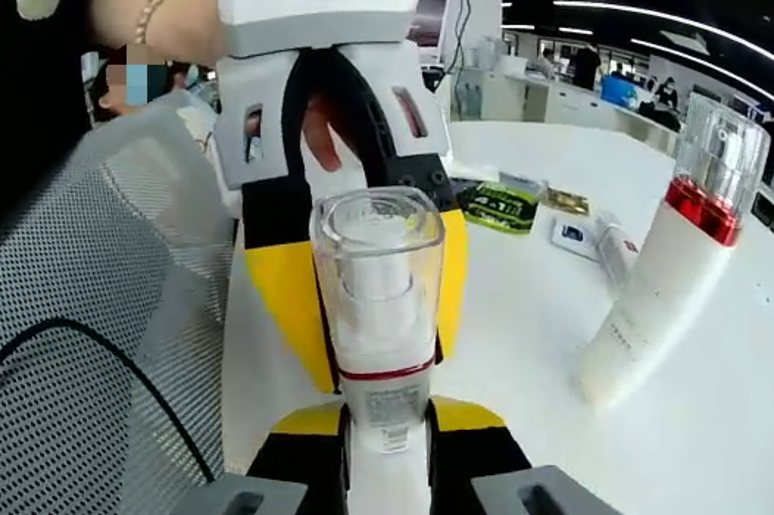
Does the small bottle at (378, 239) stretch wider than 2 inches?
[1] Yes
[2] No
2
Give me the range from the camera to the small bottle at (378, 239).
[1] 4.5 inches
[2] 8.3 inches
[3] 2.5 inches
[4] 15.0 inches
3
